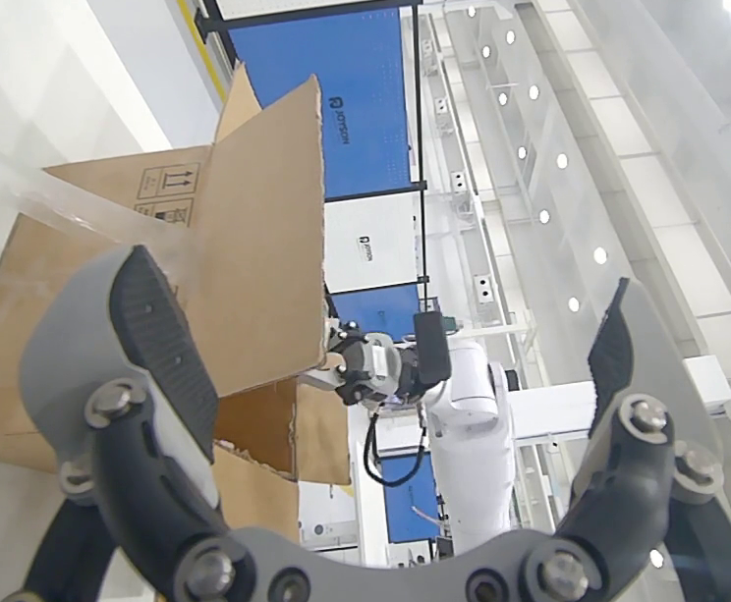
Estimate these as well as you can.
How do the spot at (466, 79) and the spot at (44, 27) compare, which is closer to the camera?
spot at (44, 27)
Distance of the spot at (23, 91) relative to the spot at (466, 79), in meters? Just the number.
7.56
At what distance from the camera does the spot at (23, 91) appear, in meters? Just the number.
0.40
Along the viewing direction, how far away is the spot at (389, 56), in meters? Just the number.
2.60
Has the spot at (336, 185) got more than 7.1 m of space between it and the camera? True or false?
False
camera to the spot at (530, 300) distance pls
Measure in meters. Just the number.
6.48
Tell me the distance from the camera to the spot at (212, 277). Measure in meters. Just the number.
0.32
